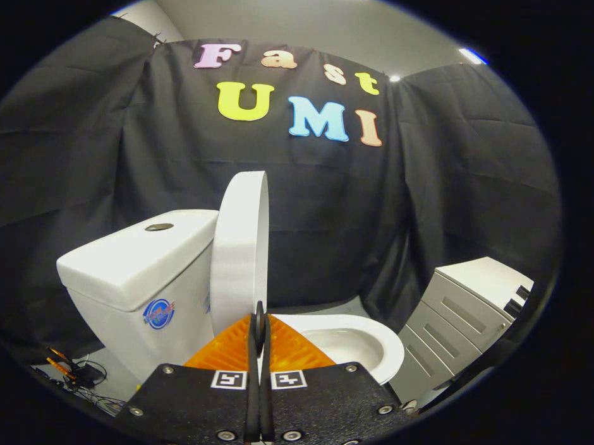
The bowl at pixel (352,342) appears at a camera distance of 46 cm.
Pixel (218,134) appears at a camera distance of 87 cm.
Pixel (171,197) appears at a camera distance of 82 cm.
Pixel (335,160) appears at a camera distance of 107 cm.
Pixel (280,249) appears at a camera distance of 102 cm.
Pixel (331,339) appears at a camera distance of 47 cm.
